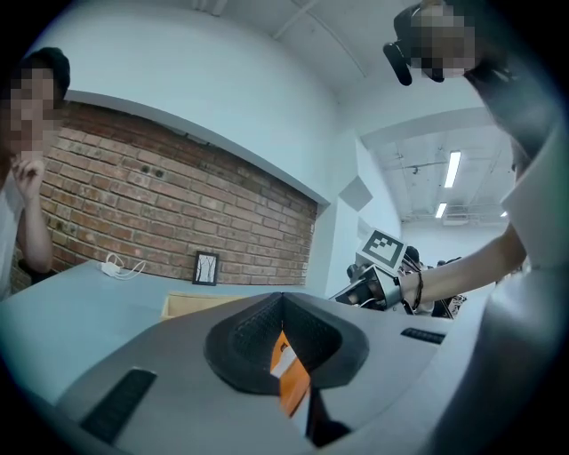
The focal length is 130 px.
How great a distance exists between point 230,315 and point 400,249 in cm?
22.1

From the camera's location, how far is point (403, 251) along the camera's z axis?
0.155 meters

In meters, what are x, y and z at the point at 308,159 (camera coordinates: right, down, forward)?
(0.178, -0.480, 0.879)

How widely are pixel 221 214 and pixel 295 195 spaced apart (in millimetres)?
547

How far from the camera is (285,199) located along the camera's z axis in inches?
35.96

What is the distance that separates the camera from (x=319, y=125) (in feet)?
3.303

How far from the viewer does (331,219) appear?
100.2cm

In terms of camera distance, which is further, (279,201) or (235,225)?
(279,201)

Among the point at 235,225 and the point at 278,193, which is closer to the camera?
the point at 235,225

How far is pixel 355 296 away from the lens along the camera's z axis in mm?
163

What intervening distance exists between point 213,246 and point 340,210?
92.9cm

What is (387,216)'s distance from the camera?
8.188ft

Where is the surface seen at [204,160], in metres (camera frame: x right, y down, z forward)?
(-0.400, -0.341, 0.584)

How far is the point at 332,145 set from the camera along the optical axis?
1.111m

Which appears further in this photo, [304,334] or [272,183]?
[272,183]

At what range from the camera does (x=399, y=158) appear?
2083mm

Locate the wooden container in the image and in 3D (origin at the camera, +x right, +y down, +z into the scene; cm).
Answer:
(191, 305), at (-23.1, 19.6, 27.0)

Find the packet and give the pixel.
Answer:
(291, 376)

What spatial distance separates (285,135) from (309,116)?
0.441 metres
